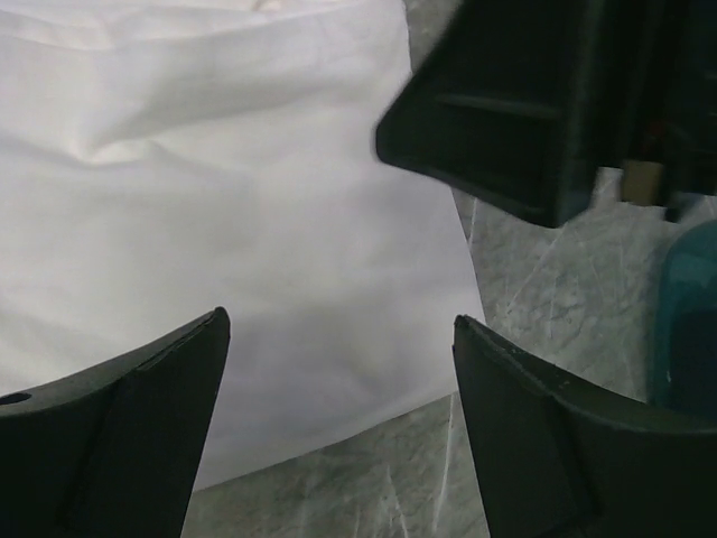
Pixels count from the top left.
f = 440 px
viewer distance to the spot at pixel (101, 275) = 18.8 cm
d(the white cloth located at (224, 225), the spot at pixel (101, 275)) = 5.7 cm
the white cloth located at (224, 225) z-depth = 21.2 cm
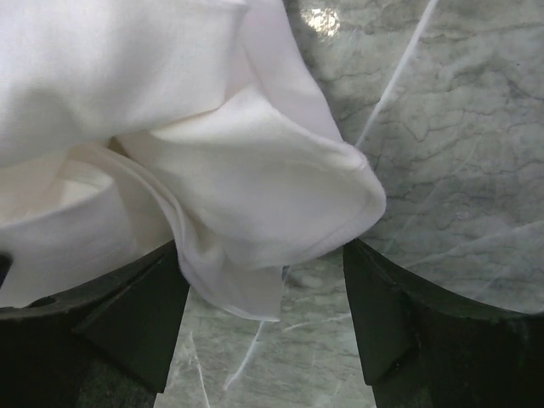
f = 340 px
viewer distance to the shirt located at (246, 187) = 11.7 cm
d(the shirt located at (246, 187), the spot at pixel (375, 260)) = 5.0 cm
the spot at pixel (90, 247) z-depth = 12.2 cm
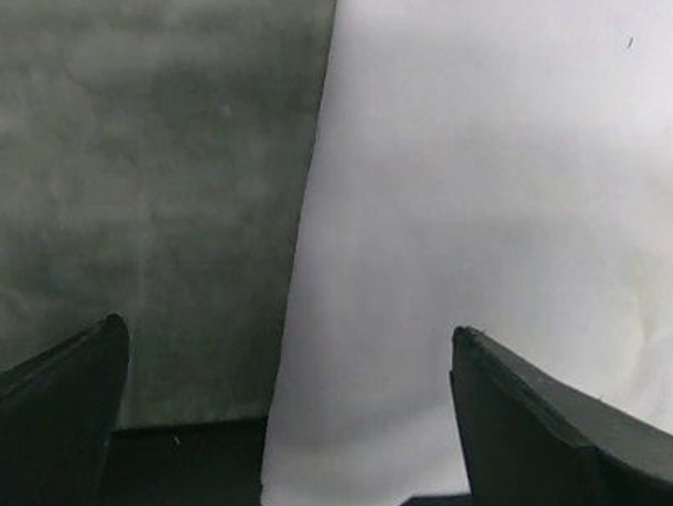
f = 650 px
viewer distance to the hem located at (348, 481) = 18.5 cm
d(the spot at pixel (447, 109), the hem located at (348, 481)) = 10.6 cm
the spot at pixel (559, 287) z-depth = 18.3 cm
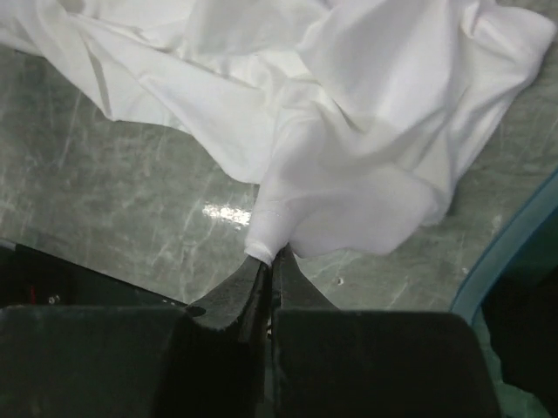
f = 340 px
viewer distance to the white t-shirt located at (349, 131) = 25.5 cm
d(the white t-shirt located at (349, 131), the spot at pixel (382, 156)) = 3.1 cm
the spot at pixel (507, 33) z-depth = 22.2 cm
